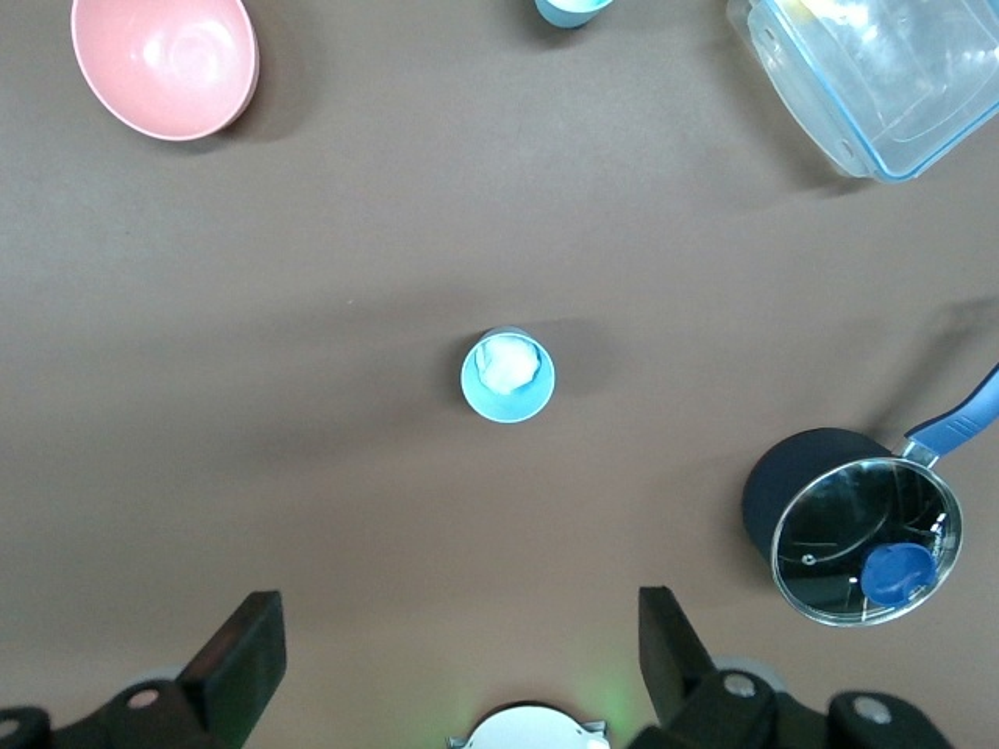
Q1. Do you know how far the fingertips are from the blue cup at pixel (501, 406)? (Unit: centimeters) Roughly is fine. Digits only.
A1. 38

